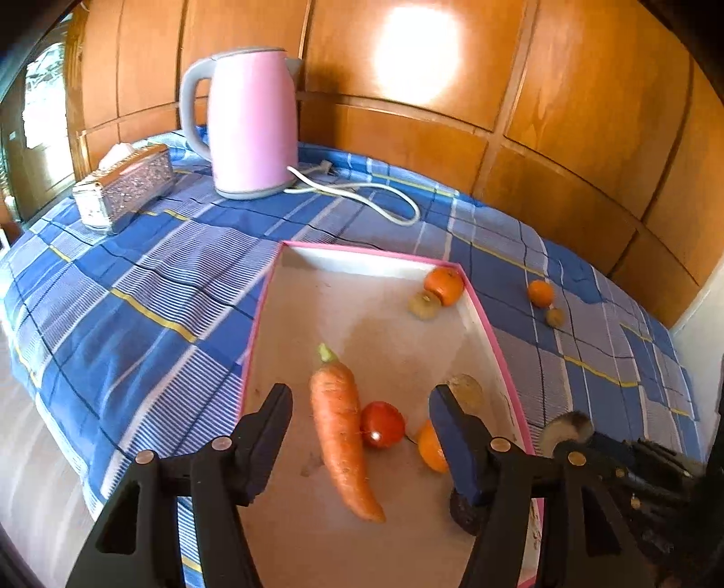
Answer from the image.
Operator: Determine whether the pink-rimmed tray at (267, 299) is positioned at a distance of less than 40 centimetres from the camera.
Robot: Yes.
Operator: Estimate how far from the lens the pink kettle at (251, 122) is. Give it in centimeters.
Robot: 30
Operator: What distance is there between the dark fruit at (464, 514) and the brown halved fruit at (466, 389)? Give it in centimeters.
Robot: 9
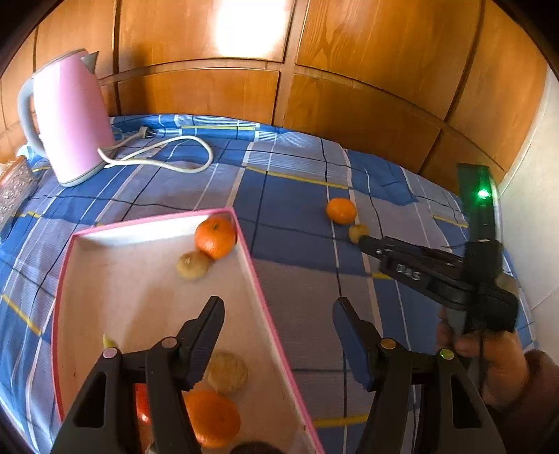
Operator: Determine whether the blue checked bedcover at (297, 195) is positioned at a distance of less than 20 centimetres from the camera.
Robot: No.
Operator: Estimate how far from the lens the small pale fruit at (192, 265) is. Give it in centimeters.
Robot: 17
Operator: What distance is there between the pink-rimmed tray at (233, 302) and the orange at (215, 235)? Give it in centimeters.
Robot: 6
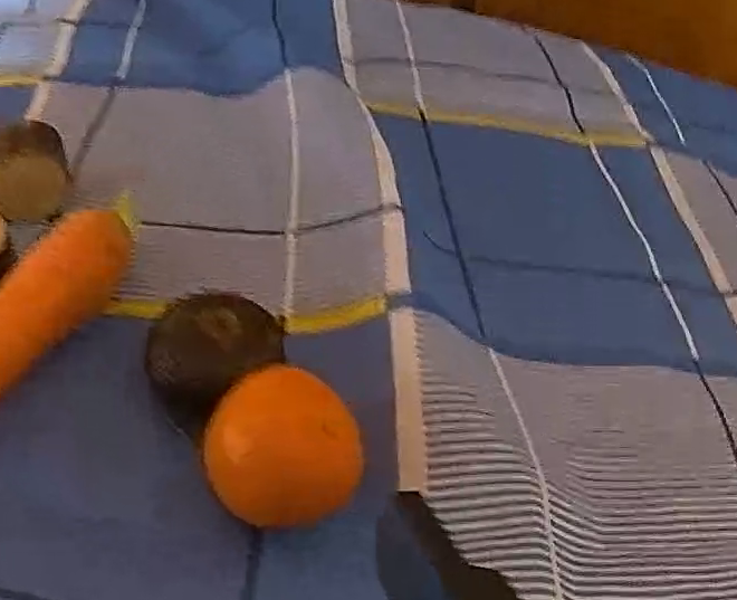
Operator: Determine whether the orange at (281, 445) is positioned at a distance of less than 9 centimetres from the camera.
Robot: No.
Operator: Estimate how far from the lens the spot at pixel (187, 198) is. Give it in centimeters.
Robot: 27
Operator: What distance is there between the orange at (281, 445) and the spot at pixel (250, 593)? Give it in centimeters.
Robot: 4
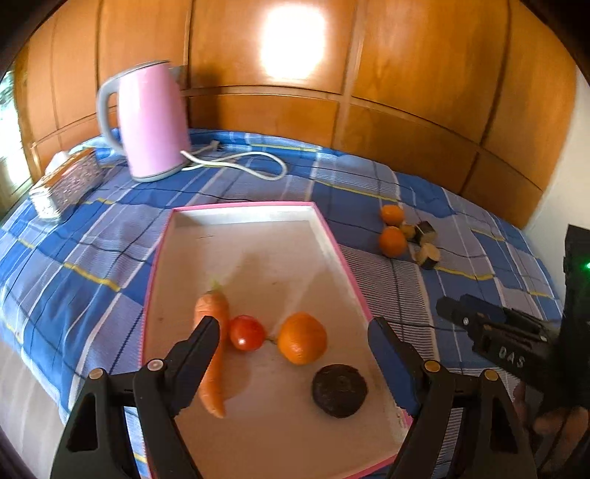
Operator: Determine whether the spot at pixel (371, 235) is positioned at a distance of less than 50 centimetres from the camera.
Robot: Yes.
Operator: Estimate how far from the lens the spot at pixel (266, 163) is. Give it in centimeters.
Robot: 43
Operator: What distance is there between the spot at pixel (409, 94) and the spot at pixel (121, 247)? Give it in centimeters.
Robot: 61
